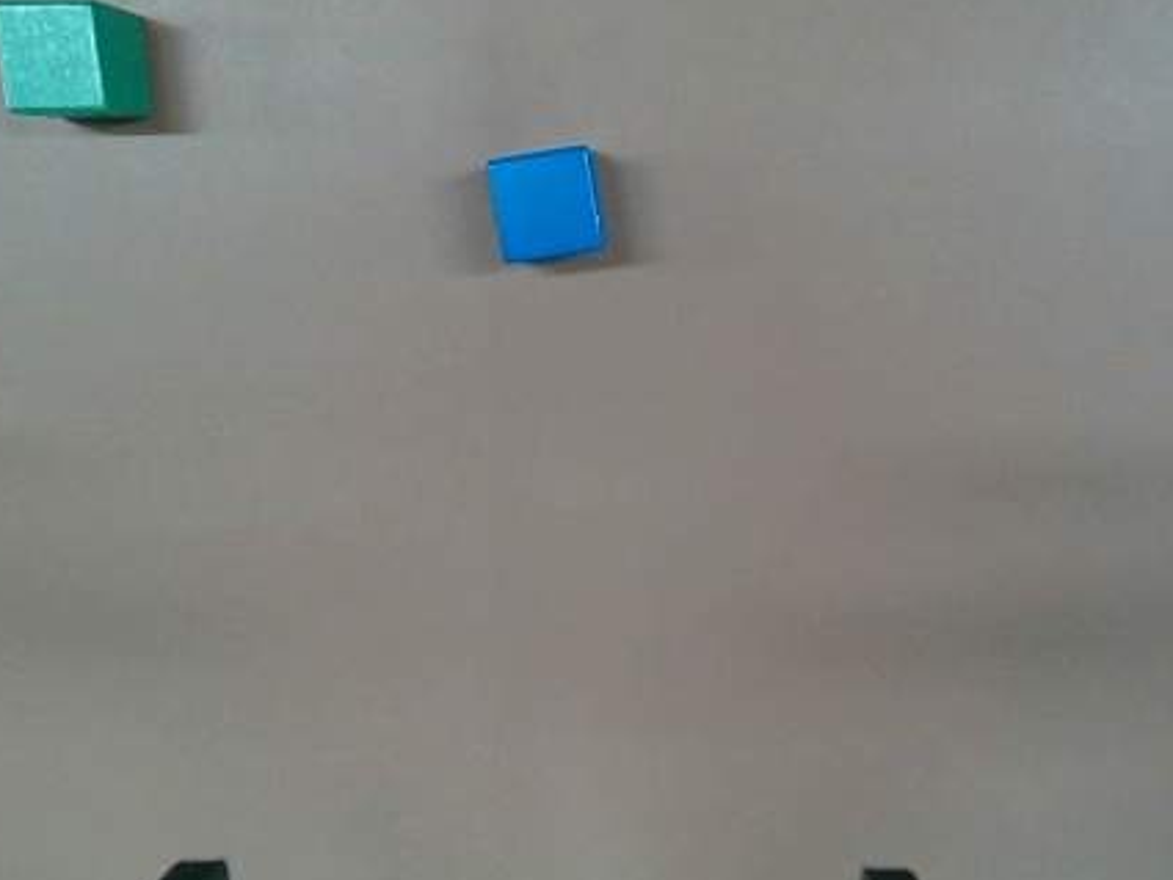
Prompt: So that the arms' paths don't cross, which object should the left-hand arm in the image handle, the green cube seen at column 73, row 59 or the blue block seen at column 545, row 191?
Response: the green cube

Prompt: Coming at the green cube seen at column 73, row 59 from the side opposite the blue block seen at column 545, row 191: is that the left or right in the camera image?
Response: left

